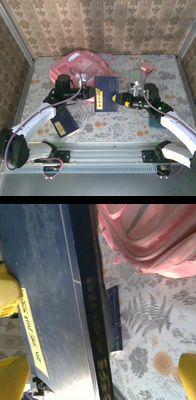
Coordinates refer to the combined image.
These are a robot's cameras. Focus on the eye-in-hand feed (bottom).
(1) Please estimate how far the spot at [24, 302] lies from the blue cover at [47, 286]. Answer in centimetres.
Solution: 6.3 centimetres
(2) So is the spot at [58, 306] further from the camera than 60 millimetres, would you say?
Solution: yes
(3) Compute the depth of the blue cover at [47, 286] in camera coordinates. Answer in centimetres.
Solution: 8.7 centimetres
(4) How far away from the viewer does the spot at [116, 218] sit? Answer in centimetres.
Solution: 39.1 centimetres
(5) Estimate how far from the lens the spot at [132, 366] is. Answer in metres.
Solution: 0.350 metres
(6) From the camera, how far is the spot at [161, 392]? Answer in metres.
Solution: 0.279 metres
